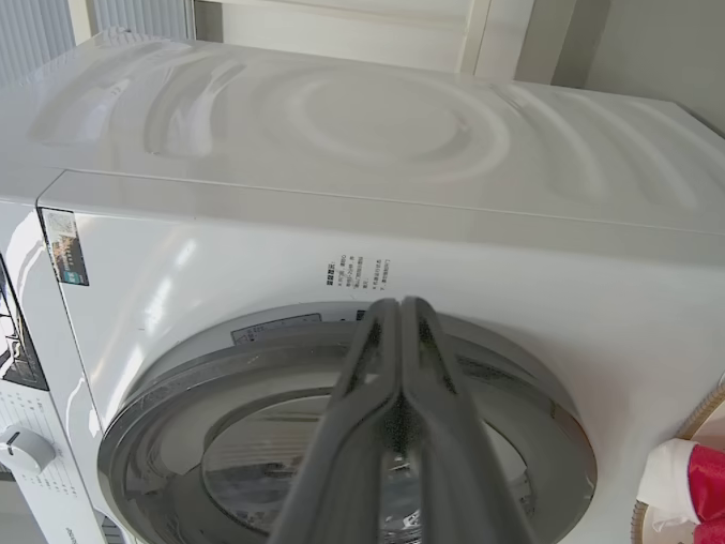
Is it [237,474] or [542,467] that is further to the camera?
[237,474]

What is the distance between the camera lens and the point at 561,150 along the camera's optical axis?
0.547 metres

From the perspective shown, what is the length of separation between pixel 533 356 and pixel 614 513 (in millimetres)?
293

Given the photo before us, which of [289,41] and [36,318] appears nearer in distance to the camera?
[36,318]

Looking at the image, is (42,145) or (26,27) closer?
(42,145)

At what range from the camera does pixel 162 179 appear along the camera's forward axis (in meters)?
0.424

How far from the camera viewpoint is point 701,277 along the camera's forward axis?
406 mm

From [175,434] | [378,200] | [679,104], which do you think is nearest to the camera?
[378,200]

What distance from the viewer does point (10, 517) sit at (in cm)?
206.9

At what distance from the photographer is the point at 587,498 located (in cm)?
53.0

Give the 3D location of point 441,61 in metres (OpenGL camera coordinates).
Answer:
(0.191, 0.510, -1.230)

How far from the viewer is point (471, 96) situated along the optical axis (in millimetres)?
653

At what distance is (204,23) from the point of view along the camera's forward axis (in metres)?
1.202

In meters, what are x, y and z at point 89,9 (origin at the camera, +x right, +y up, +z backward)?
(-0.581, 0.558, -1.082)

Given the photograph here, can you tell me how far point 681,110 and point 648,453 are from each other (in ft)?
1.526

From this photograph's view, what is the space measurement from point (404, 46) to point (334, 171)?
890mm

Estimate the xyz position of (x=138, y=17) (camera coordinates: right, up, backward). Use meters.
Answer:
(-0.518, 0.588, -1.179)

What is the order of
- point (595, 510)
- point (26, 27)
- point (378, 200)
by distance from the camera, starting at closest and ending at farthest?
point (378, 200) < point (595, 510) < point (26, 27)

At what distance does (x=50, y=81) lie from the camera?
54.0 cm

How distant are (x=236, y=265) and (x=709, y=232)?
1.311 feet

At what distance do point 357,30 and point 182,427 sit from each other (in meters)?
1.011

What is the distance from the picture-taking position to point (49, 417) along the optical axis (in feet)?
1.776

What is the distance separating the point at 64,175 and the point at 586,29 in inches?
38.51
